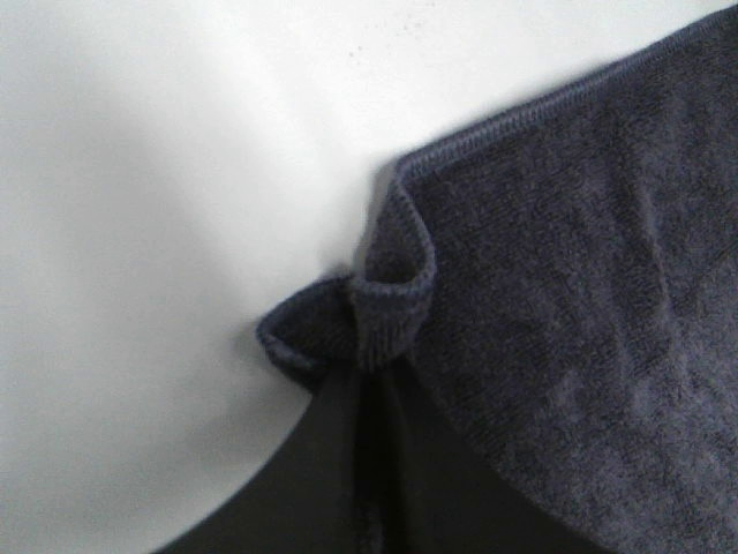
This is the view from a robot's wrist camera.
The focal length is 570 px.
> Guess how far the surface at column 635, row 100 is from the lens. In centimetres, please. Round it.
Roughly 18 centimetres
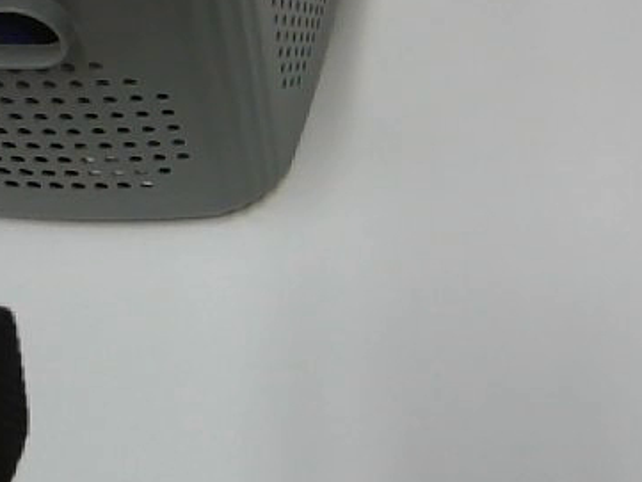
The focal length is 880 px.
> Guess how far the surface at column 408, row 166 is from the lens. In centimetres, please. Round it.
Roughly 45 centimetres
